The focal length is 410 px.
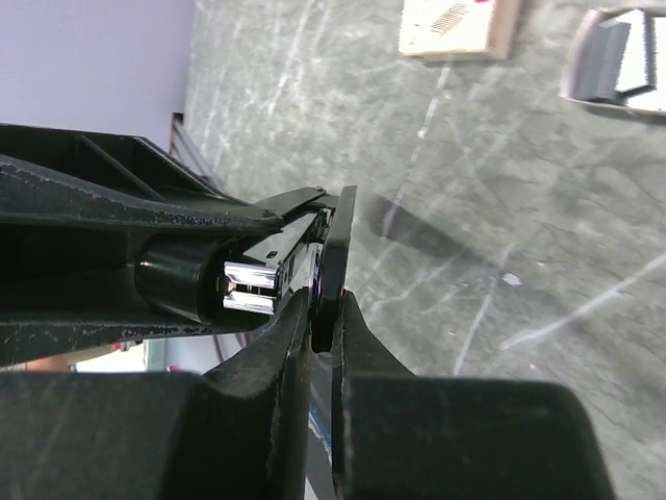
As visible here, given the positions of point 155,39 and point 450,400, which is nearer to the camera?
point 450,400

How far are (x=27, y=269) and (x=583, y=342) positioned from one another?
0.689ft

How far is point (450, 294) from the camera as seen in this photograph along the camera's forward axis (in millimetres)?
213

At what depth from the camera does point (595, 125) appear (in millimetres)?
151

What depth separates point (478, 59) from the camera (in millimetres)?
190

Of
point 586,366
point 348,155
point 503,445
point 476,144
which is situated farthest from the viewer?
point 348,155

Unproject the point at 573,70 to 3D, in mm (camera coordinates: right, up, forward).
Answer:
(83, 63, 144)

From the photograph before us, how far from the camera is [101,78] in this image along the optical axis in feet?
1.94

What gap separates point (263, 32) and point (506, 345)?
35.0cm

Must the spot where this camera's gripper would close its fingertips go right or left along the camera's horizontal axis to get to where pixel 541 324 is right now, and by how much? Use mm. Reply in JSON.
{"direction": "right", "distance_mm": 90}

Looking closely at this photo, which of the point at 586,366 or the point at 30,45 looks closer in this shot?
the point at 586,366

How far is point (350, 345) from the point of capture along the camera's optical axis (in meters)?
0.09

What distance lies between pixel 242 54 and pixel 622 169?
391mm

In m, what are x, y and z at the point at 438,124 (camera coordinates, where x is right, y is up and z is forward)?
(0.051, 0.065, 0.214)

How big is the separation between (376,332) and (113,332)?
6.61 inches

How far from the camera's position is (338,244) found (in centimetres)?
12.3

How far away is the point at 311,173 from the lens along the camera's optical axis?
323 mm

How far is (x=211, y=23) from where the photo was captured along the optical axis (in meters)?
0.51

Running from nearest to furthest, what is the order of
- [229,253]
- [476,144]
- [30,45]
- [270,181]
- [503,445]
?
[503,445] < [229,253] < [476,144] < [270,181] < [30,45]

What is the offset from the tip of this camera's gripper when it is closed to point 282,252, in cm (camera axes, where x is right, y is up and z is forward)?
(-1.5, 1.7, -0.6)

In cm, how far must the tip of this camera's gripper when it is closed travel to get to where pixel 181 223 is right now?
5.6

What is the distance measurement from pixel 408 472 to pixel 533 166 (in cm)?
17.0

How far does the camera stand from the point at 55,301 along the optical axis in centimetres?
13.2

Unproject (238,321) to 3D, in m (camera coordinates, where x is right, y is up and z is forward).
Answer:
(-0.034, -0.024, 0.136)

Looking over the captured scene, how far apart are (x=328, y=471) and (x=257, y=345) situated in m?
0.03

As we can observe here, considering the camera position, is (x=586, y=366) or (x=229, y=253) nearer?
(x=229, y=253)

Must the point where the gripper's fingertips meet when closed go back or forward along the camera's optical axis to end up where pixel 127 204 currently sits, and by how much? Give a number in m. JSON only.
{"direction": "back", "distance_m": 0.030}
